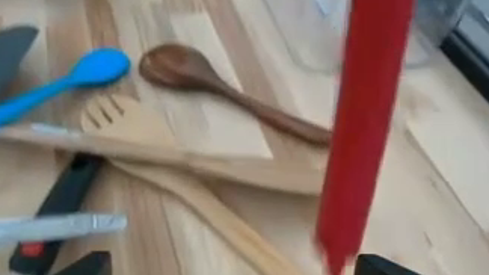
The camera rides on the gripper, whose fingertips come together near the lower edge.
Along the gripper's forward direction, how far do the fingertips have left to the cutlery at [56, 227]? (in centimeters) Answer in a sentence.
Projected onto the approach axis, the distance from the fingertips to the cutlery at [56, 227] comes to 18.8cm.
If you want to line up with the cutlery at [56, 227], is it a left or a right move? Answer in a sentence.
Measured against the claw, the cutlery at [56, 227] lies left.
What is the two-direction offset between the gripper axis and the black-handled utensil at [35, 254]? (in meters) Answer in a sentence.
The in-plane displacement from the gripper axis to the black-handled utensil at [35, 254] amounts to 0.106m to the left and 0.090m down.
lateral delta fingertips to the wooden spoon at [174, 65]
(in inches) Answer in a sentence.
The horizontal offset in the image from the tool tip to the wooden spoon at [174, 65] is 1.0in to the left.
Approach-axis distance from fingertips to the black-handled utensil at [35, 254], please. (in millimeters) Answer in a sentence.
The gripper's remaining advance to be level with the black-handled utensil at [35, 254] is 175mm.
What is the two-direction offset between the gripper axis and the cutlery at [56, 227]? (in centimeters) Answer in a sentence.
To center the cutlery at [56, 227] on the tool axis, the gripper moves 9.5cm to the left and 7.7cm down.
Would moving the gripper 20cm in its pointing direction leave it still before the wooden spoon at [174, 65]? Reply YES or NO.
YES
